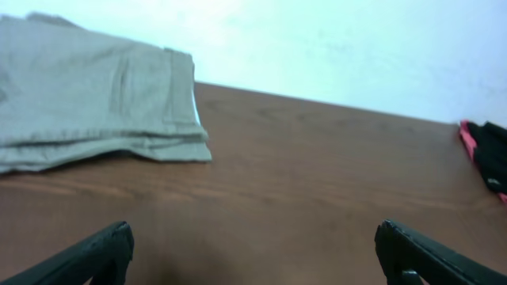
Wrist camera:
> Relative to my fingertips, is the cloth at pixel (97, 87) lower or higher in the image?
Higher.
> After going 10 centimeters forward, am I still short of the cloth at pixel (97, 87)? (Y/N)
Y.
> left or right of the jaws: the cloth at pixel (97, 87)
Left.
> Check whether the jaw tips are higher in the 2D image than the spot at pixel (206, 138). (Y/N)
N.
